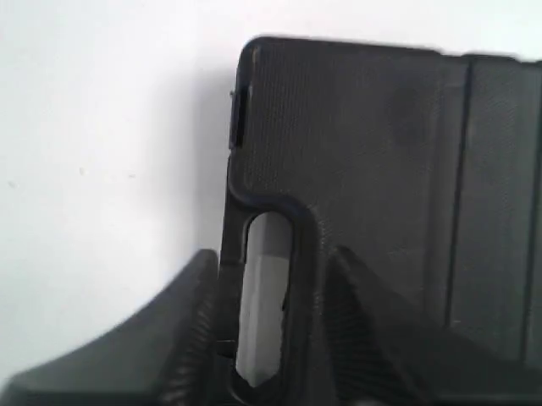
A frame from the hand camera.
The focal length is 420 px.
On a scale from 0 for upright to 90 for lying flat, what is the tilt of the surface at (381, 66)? 86 degrees
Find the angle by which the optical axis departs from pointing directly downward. 2 degrees
